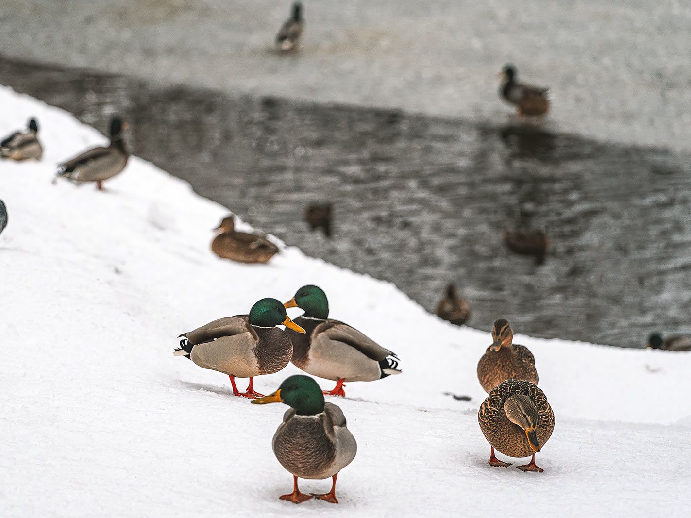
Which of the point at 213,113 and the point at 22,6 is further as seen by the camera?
the point at 22,6

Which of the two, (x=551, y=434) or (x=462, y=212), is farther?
(x=462, y=212)

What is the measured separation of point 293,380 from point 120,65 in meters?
30.4

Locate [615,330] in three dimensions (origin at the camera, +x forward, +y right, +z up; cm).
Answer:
(1681, 262, -69)

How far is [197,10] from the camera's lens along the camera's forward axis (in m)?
41.6

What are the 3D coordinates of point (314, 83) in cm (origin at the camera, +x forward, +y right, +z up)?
(3310, -59, 334)

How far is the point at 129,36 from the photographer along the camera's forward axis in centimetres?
3924

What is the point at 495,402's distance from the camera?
7.94m

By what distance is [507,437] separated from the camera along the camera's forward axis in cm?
771

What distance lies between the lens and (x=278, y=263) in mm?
15894

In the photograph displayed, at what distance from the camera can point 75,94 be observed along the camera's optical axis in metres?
31.9

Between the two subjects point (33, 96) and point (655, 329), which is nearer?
point (655, 329)

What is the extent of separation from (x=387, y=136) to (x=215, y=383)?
1861 cm

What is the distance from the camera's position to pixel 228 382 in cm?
992

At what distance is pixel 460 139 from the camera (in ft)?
91.7

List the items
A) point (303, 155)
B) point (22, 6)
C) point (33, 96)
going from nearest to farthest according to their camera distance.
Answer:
point (303, 155)
point (33, 96)
point (22, 6)

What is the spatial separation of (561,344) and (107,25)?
28329mm

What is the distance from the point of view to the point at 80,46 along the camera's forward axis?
38437 mm

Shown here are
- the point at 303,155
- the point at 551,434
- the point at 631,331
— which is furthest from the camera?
the point at 303,155

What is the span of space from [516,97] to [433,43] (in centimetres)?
726

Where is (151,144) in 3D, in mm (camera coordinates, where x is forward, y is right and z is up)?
(26578, -2957, 1749)

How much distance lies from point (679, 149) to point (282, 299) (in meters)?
14.8

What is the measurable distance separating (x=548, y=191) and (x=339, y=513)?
17904 mm
